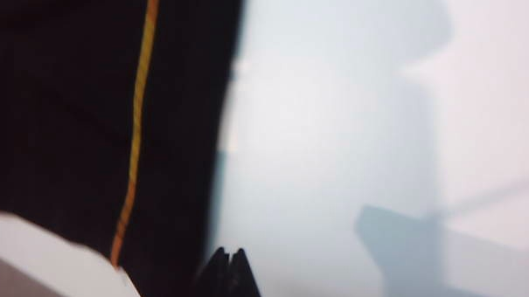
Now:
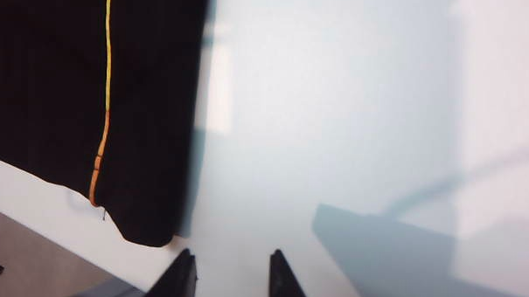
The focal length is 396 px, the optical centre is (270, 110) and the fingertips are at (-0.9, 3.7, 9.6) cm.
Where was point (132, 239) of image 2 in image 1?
out of view
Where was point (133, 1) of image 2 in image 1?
[160, 89]
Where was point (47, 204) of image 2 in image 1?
[69, 265]
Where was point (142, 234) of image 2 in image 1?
[161, 294]
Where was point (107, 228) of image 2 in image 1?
[126, 291]
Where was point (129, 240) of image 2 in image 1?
out of view
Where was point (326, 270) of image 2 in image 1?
out of view
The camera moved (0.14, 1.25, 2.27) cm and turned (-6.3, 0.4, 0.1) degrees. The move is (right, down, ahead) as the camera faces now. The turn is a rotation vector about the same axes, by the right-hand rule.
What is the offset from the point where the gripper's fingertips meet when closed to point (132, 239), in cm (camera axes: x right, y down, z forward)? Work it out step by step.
In image 1: out of view, so can't triangulate
Depth ≈ 16.0 cm
Right of the camera = (x − centre x) × depth / focal length = (132 − 270) × 16.0 / 396 = -5.6 cm
Down from the camera = (y − centre y) × depth / focal length = (239 − 110) × 16.0 / 396 = 5.2 cm
From the fingertips = (right, down, depth) − fingertips = (-5.6, 5.2, 16.0) − (-0.9, 3.7, 9.6) = (-4.7, 1.5, 6.4) cm
Between the fingers? no
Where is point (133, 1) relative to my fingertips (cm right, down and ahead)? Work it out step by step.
In image 1: (160, 89)
Lens distortion: small
With the camera's turn undone = (160, 89) rotated by (6.3, -0.4, -0.1) degrees = (156, 45)
Parallax in y = 45 − 1 = 44 px
Pixels from centre = 45 − 110 = -65 px
Depth = (focal length × move down − pixels from centre × move ahead) / parallax = (396 × 1.25 − (-65) × 2.27) / 44 = (495 − (-147.55)) / 44 = 642.55 / 44 = 14.6 cm
Right of the camera = (x − centre x) × depth / focal length = (133 − 270) × 14.6 / 396 = -5.1 cm
Down from the camera = (y − centre y) × depth / focal length = (1 − 110) × 14.6 / 396 = -4.0 cm
From the fingertips = (right, down, depth) − fingertips = (-5.1, -4.0, 14.6) − (-0.9, 3.7, 9.6) = (-4.2, -7.7, 5.0) cm
Between the fingers? no
